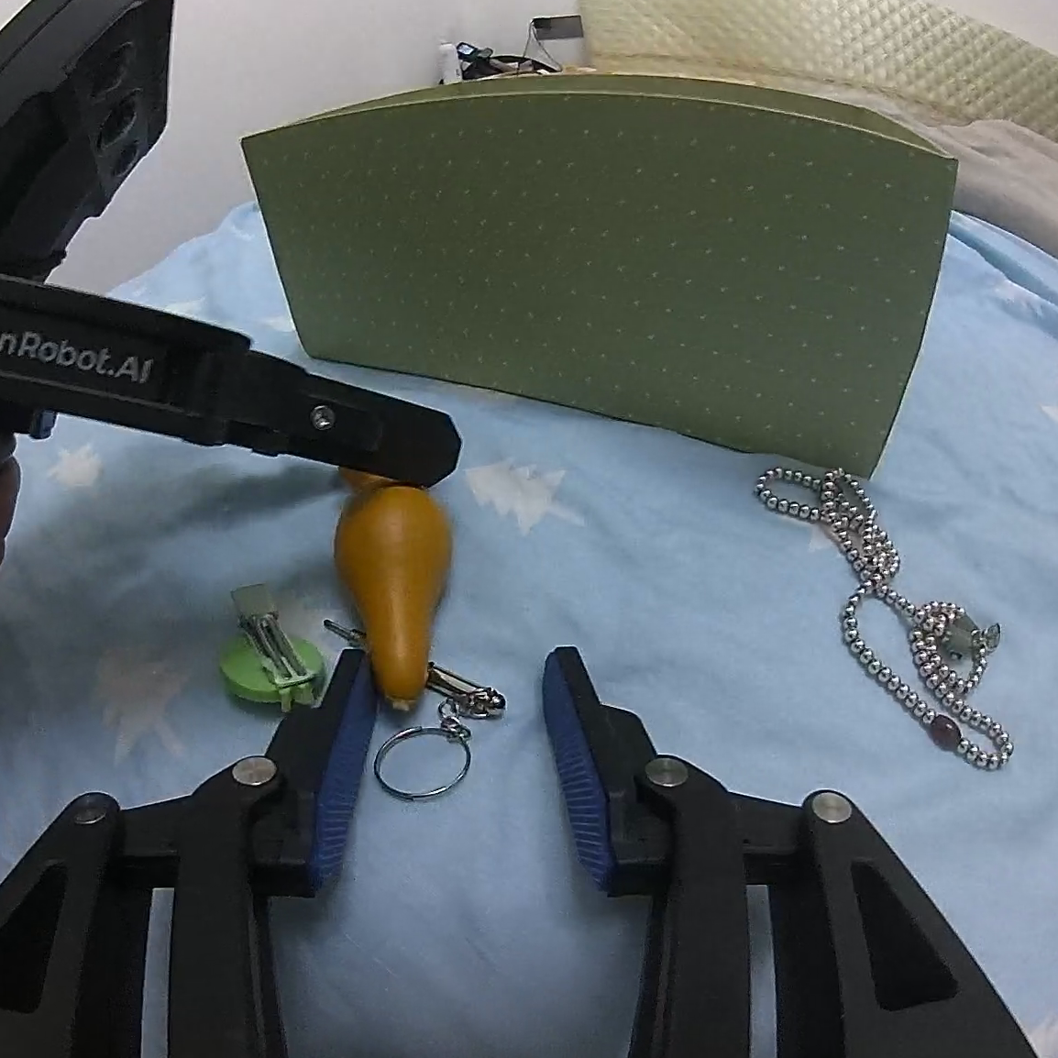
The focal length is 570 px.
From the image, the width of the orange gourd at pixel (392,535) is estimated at 2.2 centimetres.
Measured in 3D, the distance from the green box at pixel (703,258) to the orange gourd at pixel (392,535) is 11.1 centimetres.
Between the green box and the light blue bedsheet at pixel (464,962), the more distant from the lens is the green box.
